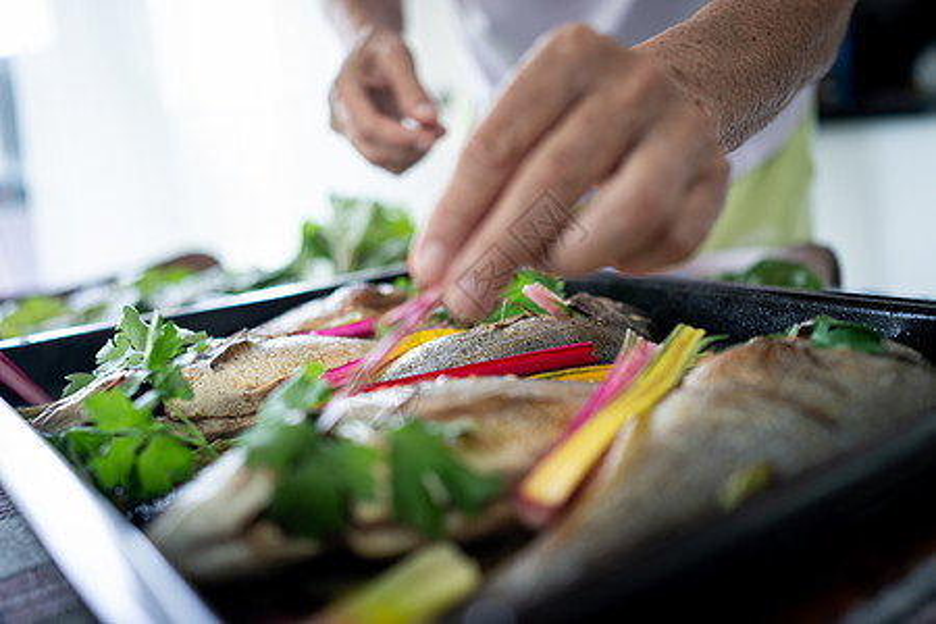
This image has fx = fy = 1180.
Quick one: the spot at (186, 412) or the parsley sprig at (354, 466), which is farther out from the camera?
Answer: the spot at (186, 412)
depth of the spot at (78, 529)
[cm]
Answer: 44.7 centimetres
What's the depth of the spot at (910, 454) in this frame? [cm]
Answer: 41.4 centimetres
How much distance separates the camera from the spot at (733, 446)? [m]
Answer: 0.429 metres
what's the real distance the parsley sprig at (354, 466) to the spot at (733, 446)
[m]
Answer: 0.137 metres
